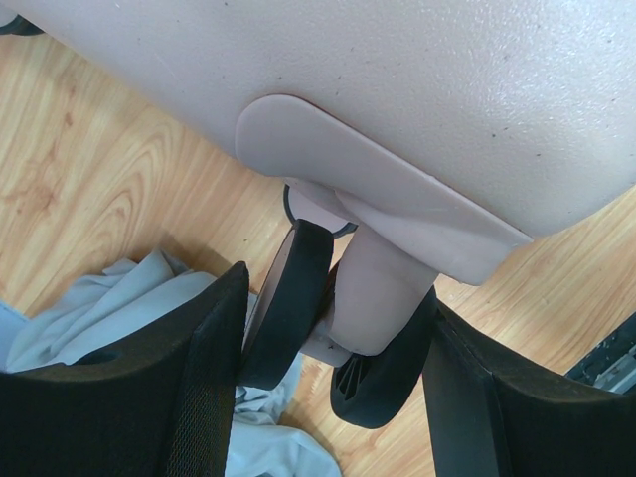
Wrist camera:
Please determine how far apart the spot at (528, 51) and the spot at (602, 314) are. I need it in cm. 33.4
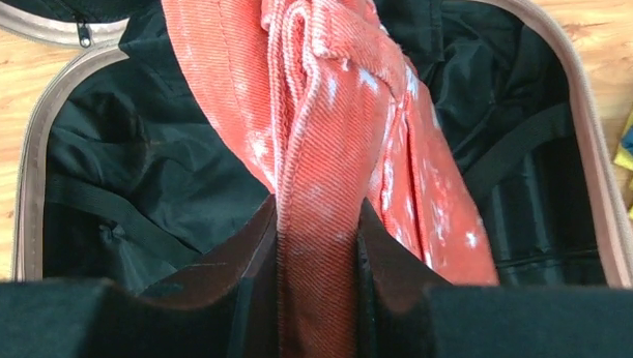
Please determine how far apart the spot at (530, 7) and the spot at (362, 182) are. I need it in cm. 24.7
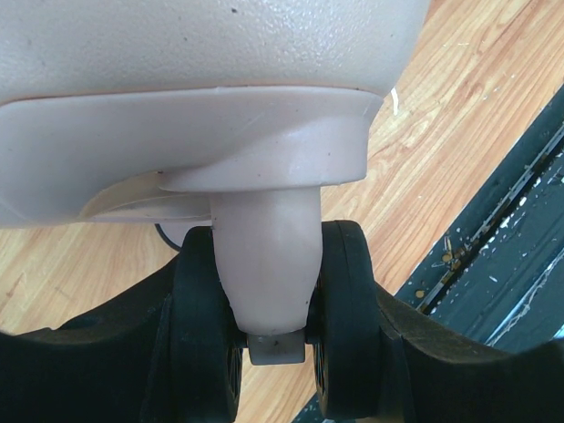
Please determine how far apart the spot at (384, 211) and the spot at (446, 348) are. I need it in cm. 25.4
